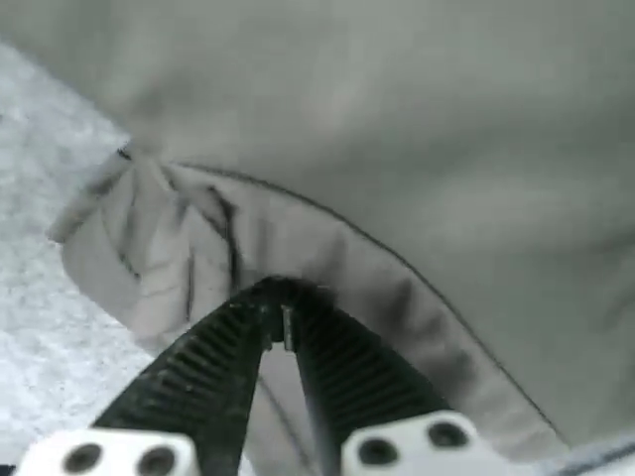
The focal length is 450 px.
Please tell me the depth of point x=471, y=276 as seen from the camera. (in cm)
It's about 11.5 centimeters away.
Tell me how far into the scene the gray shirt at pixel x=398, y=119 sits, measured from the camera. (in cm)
Roughly 9.6 centimeters.
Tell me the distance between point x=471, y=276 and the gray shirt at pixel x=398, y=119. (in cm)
Around 4.6 centimeters.
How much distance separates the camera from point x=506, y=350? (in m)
0.126 meters from the camera.
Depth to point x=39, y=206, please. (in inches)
Around 4.7 inches.
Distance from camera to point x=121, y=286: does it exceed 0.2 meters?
No.
